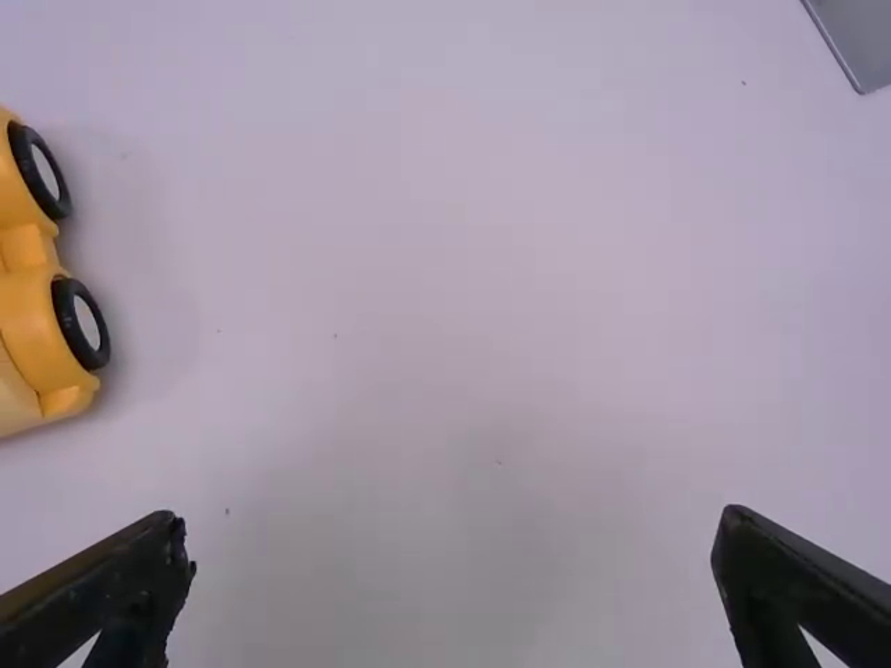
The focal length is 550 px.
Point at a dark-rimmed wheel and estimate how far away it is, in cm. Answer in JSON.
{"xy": [81, 323], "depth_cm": 14.1}
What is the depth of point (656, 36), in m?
0.24
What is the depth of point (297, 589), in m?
0.16
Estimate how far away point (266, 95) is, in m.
0.19
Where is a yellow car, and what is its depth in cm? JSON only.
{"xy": [53, 333], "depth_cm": 13.3}
